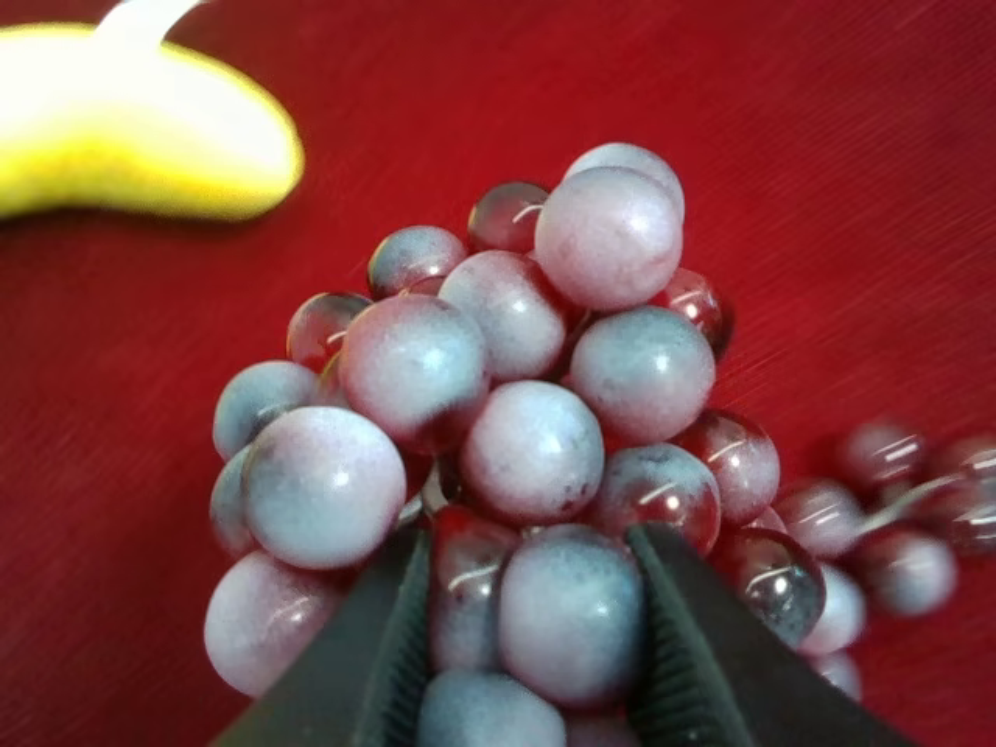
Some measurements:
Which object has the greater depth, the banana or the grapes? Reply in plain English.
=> Farther: the banana
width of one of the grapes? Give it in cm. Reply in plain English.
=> Something like 1.7 cm.
